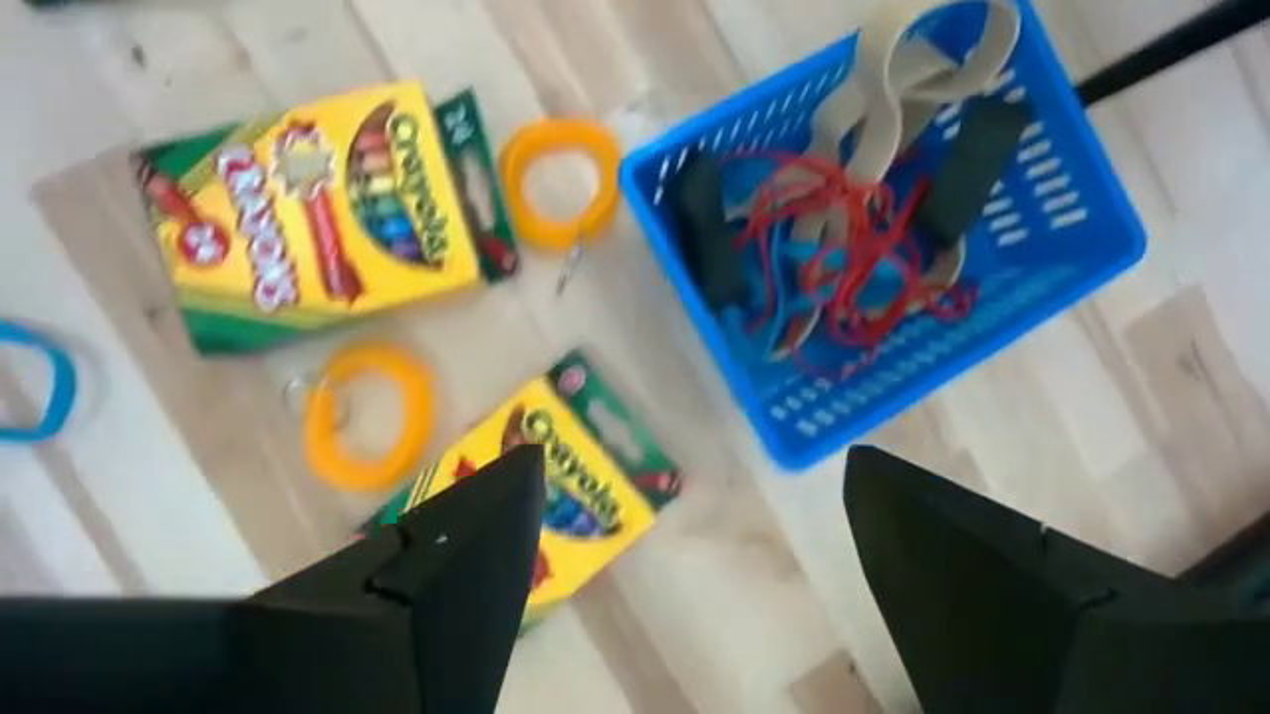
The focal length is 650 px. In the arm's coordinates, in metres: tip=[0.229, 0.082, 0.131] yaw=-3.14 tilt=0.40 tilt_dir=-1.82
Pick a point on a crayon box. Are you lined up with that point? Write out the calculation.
Crayon box: pixel (610, 469)
Going straight down, the gripper lands at: (622, 417)
Gap right in the image ≈ -0.005 m
Gap up in the image ≈ -0.019 m
Image right, in the arm's axes = (cos(yaw), sin(yaw)) = (cos(-3.14), sin(-3.14)) = (-1.000, -0.002)
Image up, in the arm's axes = (-sin(yaw), cos(yaw)) = (0.002, -1.000)
Move = gap right × image right + gap up × image up = -0.005 × (-1.000, -0.002) + (-0.019) × (0.002, -1.000) = (0.005, 0.019) m
Target = tip + move = (0.229, 0.082) + (0.005, 0.019) = (0.234, 0.101) m
Length of the move = √(0.005² + 0.019²) = 0.01965 m
Lined up (within 0.02 m)? 0.01965 < 0.02, so yes
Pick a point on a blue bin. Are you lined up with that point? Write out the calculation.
Blue bin: pixel (1056, 237)
Going straight down, the gripper lands at: (622, 417)
Gap right in the image ≈ 0.161 m
Gap up in the image ≈ 0.069 m
Image right, in the arm's axes = (cos(yaw), sin(yaw)) = (cos(-3.14), sin(-3.14)) = (-1.000, -0.002)
Image up, in the arm's axes = (-sin(yaw), cos(yaw)) = (0.002, -1.000)
Move = gap right × image right + gap up × image up = 0.161 × (-1.000, -0.002) + 0.069 × (0.002, -1.000) = (-0.161, -0.069) m
Target = tip + move = (0.229, 0.082) + (-0.161, -0.069) = (0.068, 0.013) m
Length of the move = √((-0.161)² + (-0.069)²) = 0.175 m
Lined up (within 0.02 m)? 0.175 ≥ 0.02, so no
